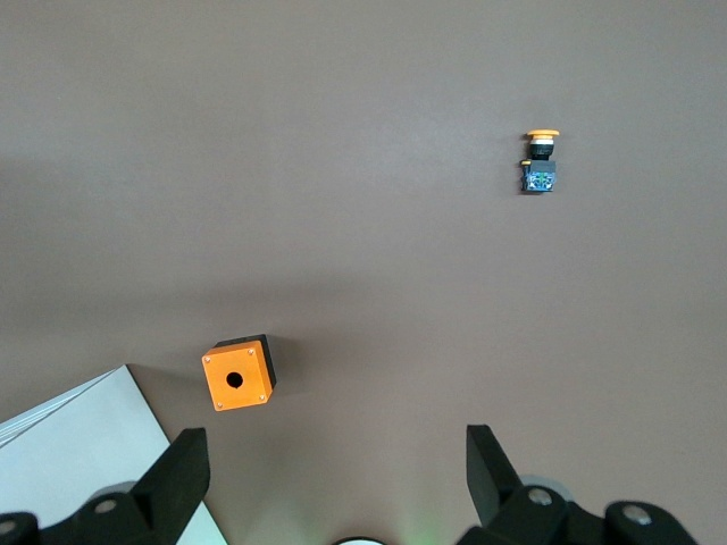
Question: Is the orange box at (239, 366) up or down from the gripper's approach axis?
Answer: down

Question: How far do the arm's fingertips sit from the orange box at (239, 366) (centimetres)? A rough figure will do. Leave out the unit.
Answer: 44

